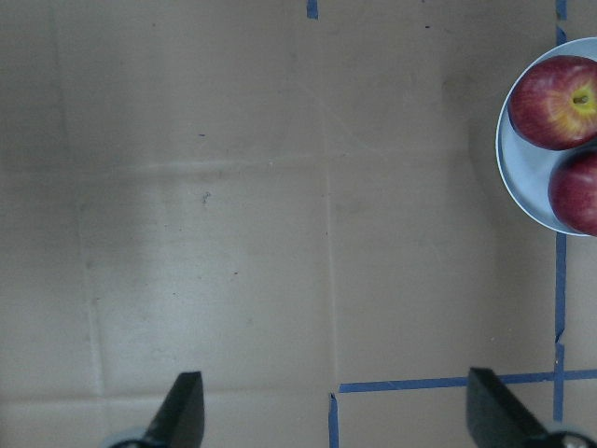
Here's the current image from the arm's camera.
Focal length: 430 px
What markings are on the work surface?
Blue tape lines, faint creases and small dark specks
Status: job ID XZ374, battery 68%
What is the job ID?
The job ID is XZ374.
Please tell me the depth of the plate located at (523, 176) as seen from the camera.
From the lens, the plate located at (523, 176) is about 0.417 metres away.
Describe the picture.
A robot gripper's dark fingers show at the bottom edge above a brownish-grey surface marked with blue tape, with two red apples on a pale plate at the right.
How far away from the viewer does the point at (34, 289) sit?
The point at (34, 289) appears at a camera distance of 0.444 metres.
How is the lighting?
Dim and uneven
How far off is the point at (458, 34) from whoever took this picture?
From the viewpoint of this photo, the point at (458, 34) is 0.414 metres away.
